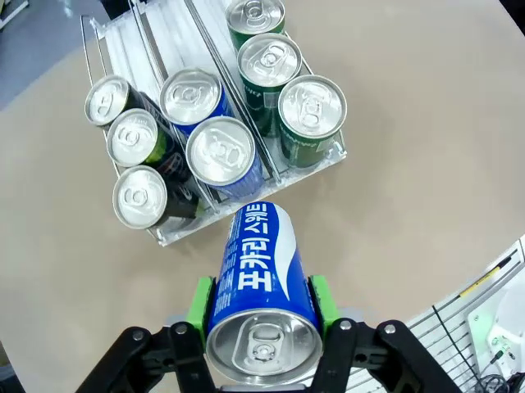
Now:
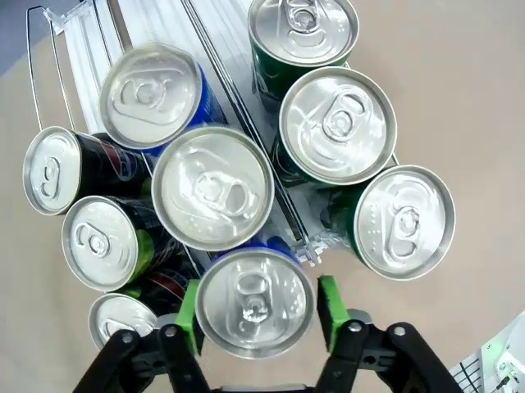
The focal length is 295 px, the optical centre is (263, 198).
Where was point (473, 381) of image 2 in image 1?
[467, 358]
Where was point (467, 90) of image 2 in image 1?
[408, 69]
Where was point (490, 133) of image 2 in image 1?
[431, 100]
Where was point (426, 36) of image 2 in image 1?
[372, 33]
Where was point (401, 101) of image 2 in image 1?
[350, 79]
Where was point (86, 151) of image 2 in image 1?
[131, 90]
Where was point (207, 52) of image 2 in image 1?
[210, 53]
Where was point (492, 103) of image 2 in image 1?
[433, 78]
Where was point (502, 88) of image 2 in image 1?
[443, 67]
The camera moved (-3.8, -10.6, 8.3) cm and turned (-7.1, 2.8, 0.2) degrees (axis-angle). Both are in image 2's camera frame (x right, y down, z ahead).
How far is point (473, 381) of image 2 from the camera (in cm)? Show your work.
Same point in image 1: (467, 358)
Lens distortion: too large to triangulate
Estimated depth ≈ 40.1 cm
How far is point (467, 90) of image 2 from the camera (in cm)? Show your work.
Same point in image 1: (408, 69)
Lens distortion: too large to triangulate
Estimated depth ≈ 25.5 cm
